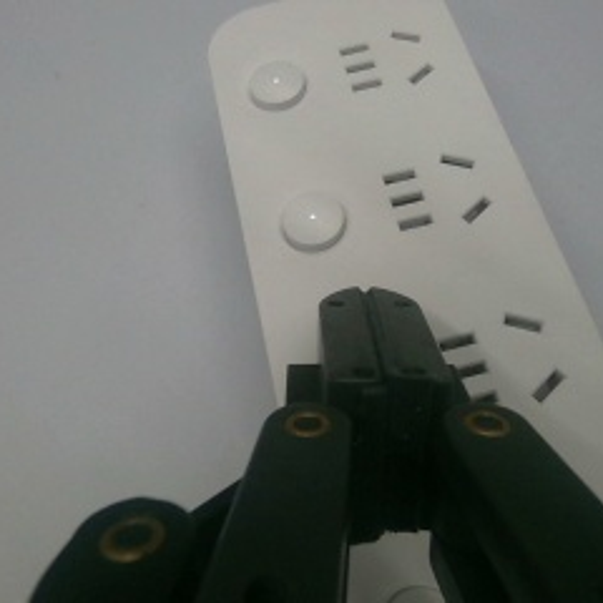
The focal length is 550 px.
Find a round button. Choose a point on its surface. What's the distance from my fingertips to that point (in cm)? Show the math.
Where the fingertips would meet: at (349, 333), depth ≈ 11.2 cm
Round button: at (277, 79), depth ≈ 14.0 cm
Ahead = object depth - fingertip depth = 14.0 - 11.2 = 2.8 cm
Right of the fingertips ≈ -1.6 cm
Down from the fingertips ≈ -6.3 cm
Straight-line distance = sqrt(ahead^2 + right^2 + down^2) = sqrt(2.8^2 + (-1.6)^2 + (-6.3)^2) = 7.1 cm
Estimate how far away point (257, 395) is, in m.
0.142
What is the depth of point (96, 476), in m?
0.137
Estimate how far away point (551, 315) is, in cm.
11.1
